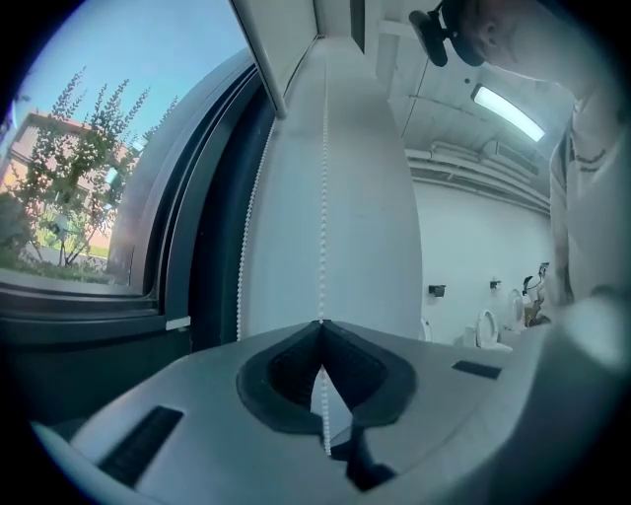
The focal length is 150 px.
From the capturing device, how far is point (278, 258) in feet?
0.600

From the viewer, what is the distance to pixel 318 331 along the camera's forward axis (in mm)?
100

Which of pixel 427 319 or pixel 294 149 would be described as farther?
pixel 427 319

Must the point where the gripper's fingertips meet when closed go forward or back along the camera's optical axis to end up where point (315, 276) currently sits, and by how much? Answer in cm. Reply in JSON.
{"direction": "forward", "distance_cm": 6.3}

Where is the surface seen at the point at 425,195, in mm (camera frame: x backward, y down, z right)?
(-1665, -738, 1442)

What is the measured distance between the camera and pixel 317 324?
0.102 m

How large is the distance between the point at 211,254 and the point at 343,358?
0.569 ft

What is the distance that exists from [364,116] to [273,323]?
0.357m

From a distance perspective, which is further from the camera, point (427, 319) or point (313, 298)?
point (427, 319)

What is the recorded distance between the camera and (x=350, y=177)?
188 mm

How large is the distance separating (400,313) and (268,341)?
0.148m

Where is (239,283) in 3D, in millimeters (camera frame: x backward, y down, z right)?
(-173, 41, -98)

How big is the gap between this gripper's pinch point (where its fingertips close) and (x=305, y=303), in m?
0.062

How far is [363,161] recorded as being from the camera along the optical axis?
18.9 centimetres

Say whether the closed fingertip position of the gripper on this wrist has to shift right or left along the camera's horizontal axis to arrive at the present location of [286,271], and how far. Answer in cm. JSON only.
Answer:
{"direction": "left", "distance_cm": 4.5}

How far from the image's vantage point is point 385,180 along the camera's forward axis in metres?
0.179

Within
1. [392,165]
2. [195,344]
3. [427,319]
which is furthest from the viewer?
[427,319]

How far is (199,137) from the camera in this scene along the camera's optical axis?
141 mm

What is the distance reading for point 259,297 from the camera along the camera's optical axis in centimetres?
17.6

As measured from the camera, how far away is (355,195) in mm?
183

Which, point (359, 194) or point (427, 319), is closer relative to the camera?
point (359, 194)

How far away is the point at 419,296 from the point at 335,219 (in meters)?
0.139

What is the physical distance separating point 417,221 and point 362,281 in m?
0.105

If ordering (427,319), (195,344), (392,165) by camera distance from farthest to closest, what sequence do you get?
1. (427,319)
2. (392,165)
3. (195,344)

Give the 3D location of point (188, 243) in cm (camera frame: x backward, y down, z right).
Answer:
(-13.5, -0.9, -14.2)

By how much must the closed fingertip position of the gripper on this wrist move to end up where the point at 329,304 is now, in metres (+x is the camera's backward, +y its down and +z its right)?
(-0.052, 0.007, 0.006)

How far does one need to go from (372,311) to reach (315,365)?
0.293 feet
